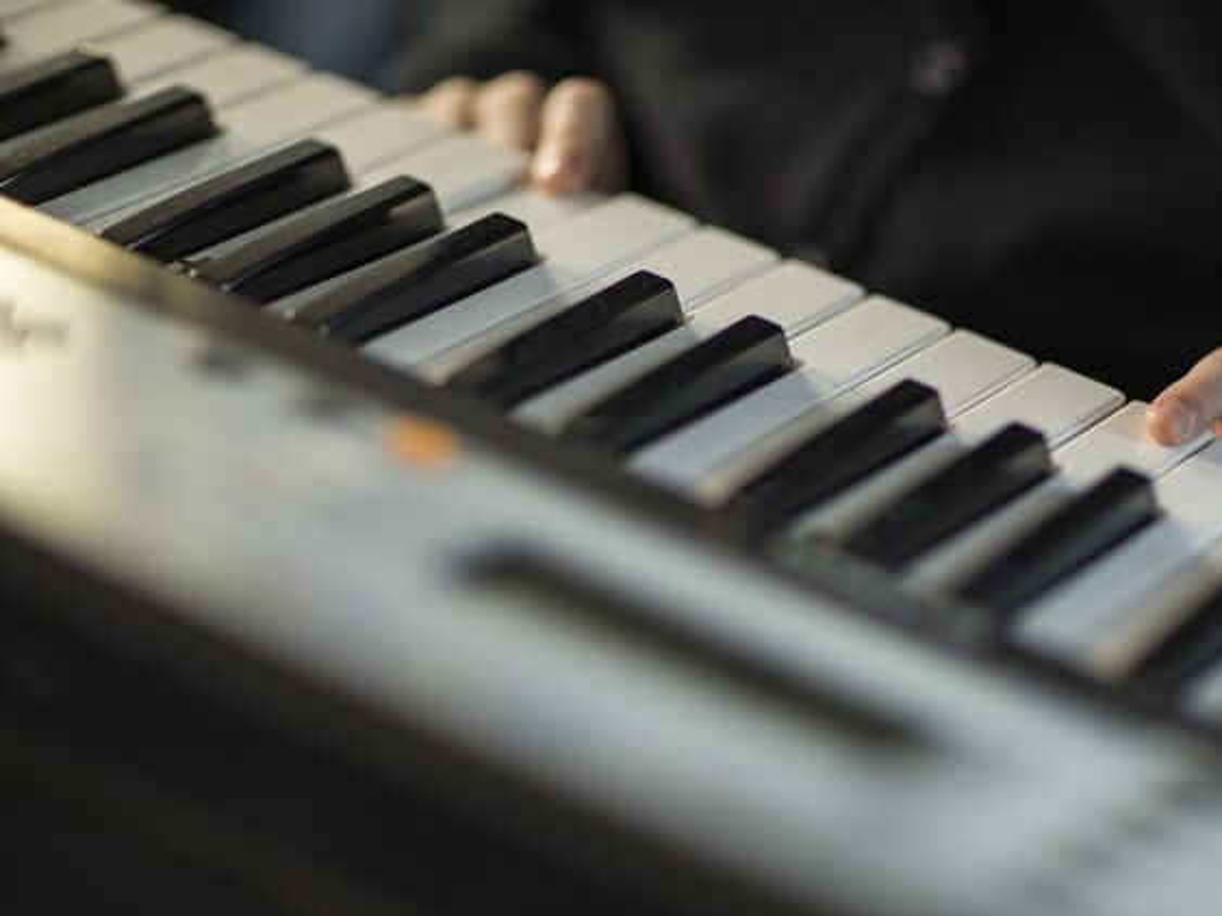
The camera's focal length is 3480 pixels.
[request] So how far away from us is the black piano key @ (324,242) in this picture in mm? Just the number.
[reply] 994
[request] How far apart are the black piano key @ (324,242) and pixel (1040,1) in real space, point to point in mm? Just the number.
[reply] 377
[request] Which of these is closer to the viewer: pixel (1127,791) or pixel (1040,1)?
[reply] pixel (1127,791)
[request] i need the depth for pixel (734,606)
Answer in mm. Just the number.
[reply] 812
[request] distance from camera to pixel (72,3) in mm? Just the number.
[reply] 1125
